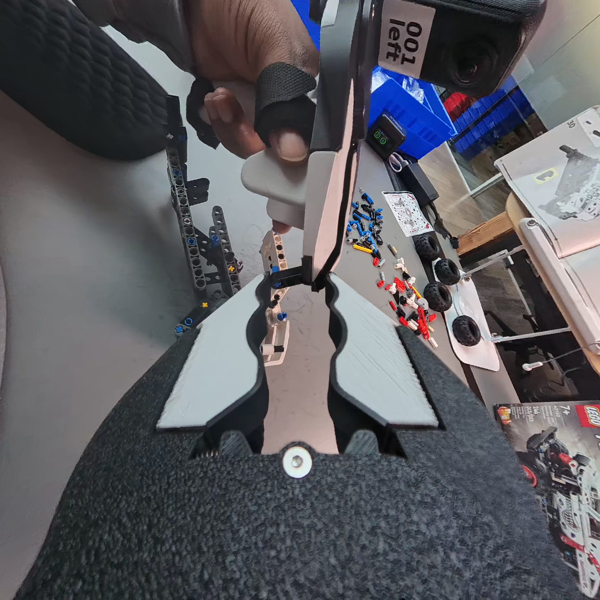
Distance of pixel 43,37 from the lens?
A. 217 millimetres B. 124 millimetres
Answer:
A
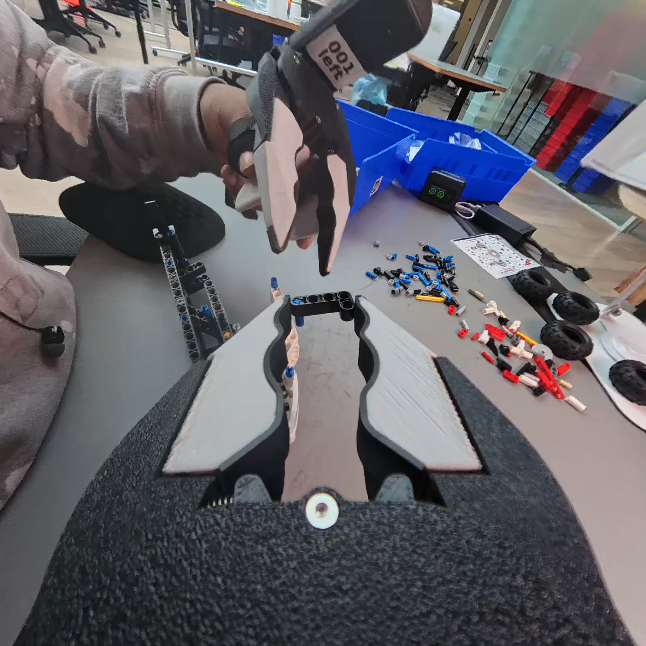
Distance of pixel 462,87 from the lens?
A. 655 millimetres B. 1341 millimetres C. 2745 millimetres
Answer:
C
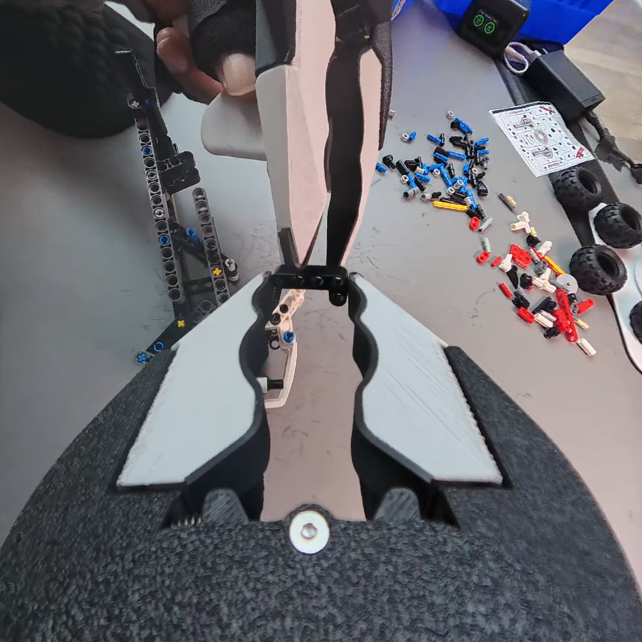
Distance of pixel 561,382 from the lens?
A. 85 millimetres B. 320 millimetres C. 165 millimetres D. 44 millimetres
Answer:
B
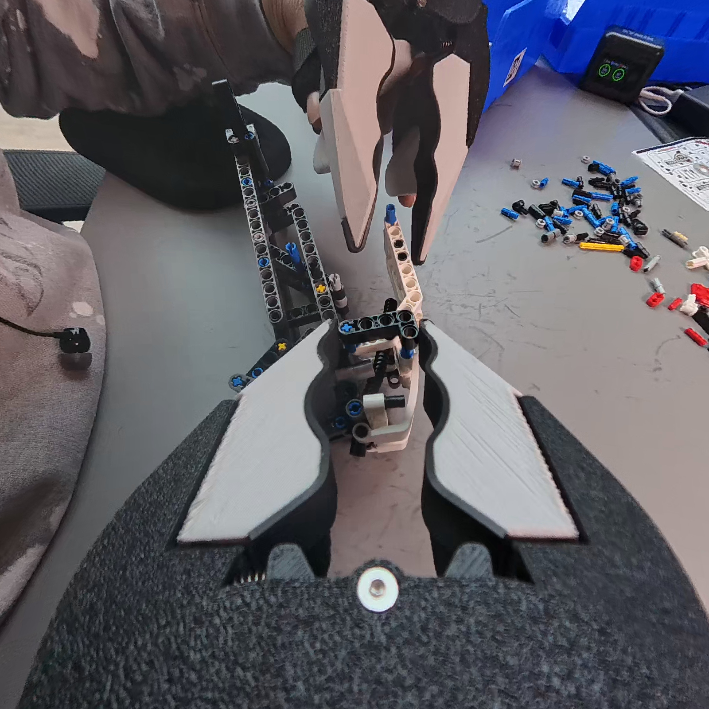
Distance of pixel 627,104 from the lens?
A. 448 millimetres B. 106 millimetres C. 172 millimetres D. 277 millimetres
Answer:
A
